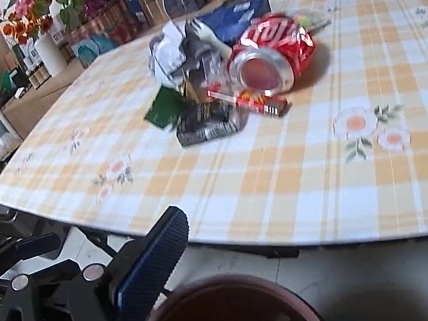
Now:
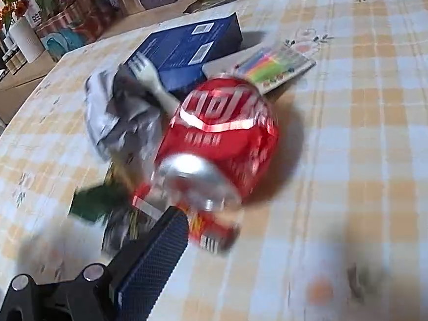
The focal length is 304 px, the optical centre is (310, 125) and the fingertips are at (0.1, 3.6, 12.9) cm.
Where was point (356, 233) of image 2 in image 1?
[375, 91]
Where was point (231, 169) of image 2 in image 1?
[287, 56]
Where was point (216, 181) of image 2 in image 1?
[279, 62]
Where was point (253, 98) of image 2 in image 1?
[295, 25]
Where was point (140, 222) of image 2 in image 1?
[213, 107]
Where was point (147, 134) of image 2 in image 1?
[209, 66]
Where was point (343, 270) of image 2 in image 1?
[370, 109]
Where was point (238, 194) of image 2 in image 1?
[292, 75]
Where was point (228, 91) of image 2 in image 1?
[277, 20]
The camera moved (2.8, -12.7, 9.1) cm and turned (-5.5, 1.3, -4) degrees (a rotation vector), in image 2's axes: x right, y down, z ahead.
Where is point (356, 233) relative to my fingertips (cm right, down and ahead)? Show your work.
Match in image 1: (375, 91)
Lens distortion: small
Without the rotation = (375, 91) rotated by (5.5, -1.3, 4) degrees = (372, 66)
Parallax in y = 66 - 233 = -167 px
Pixels from centre = 66 - 125 = -59 px
Depth = (focal length * move down - pixels from centre * move ahead) / parallax = (304 * (-12.7) - (-59) * 9.1) / (-167) = (-3860.8 - (-536.9)) / (-167) = -3323.9 / (-167) = 19.9 cm
Right of the camera ~ 3.2 cm
Down from the camera ~ 7.5 cm
From the fingertips = (right, down, depth) - fingertips = (3.2, 7.5, 19.9) - (0.1, 3.6, 12.9) = (3.1, 3.9, 7.0) cm
Between the fingers? no
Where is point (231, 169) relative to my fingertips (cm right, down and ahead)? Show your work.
Match in image 1: (287, 56)
Lens distortion: small
Without the rotation = (287, 56) rotated by (5.5, -1.3, 4) degrees = (285, 23)
Parallax in y = 23 - 169 = -146 px
Pixels from centre = 23 - 125 = -102 px
Depth = (focal length * move down - pixels from centre * move ahead) / parallax = (304 * (-12.7) - (-102) * 9.1) / (-146) = (-3860.8 - (-928.2)) / (-146) = -2932.6 / (-146) = 20.1 cm
Right of the camera ~ -5.4 cm
Down from the camera ~ 3.0 cm
From the fingertips = (right, down, depth) - fingertips = (-5.4, 3.0, 20.1) - (0.1, 3.6, 12.9) = (-5.5, -0.6, 7.2) cm
Between the fingers? no
